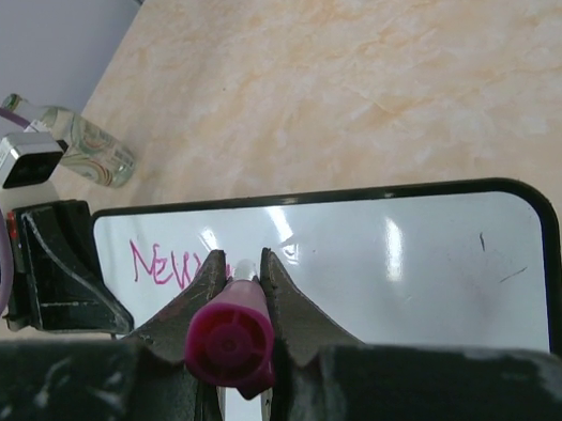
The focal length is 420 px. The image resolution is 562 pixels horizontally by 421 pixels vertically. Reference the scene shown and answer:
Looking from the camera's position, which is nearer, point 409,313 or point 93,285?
point 409,313

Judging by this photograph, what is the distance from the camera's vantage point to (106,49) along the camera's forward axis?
30.86 inches

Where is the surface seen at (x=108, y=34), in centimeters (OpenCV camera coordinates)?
(-33.3, -34.1, 78.2)

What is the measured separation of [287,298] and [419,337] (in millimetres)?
126

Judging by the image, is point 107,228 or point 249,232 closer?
point 249,232

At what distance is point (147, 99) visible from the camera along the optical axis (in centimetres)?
62.2

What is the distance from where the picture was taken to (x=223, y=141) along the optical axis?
493 mm

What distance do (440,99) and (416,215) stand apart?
22.0 cm

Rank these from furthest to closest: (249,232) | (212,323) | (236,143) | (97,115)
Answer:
(97,115) > (236,143) > (249,232) > (212,323)

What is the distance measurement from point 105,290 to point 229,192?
0.176 metres

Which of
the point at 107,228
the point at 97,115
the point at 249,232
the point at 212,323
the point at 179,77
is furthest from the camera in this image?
the point at 97,115

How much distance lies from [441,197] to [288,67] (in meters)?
0.351

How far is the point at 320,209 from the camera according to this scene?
0.694ft

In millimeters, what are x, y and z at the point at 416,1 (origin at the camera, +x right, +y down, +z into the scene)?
(138, -213, 427)

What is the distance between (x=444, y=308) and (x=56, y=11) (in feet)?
2.603

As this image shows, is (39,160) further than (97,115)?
No

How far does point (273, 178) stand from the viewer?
0.430 meters

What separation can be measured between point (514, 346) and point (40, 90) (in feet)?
2.573

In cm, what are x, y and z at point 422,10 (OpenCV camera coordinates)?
(14.0, -20.0, 41.8)

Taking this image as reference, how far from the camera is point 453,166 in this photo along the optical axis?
0.340 meters

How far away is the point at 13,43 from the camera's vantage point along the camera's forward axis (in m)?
0.658

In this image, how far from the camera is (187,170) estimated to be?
506 millimetres

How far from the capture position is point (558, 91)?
0.321 m
